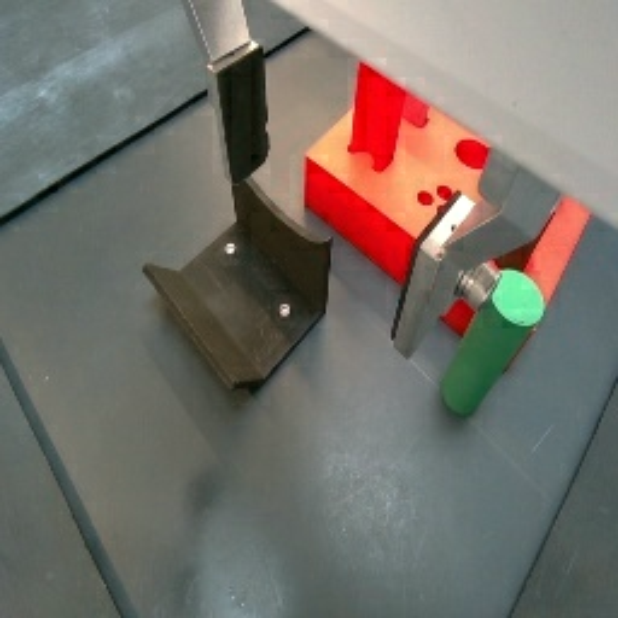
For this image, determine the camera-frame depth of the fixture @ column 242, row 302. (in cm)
Estimated at 33.7 cm.
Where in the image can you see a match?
I can't spot any match.
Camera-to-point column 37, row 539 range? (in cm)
I'd estimate 23.9 cm.
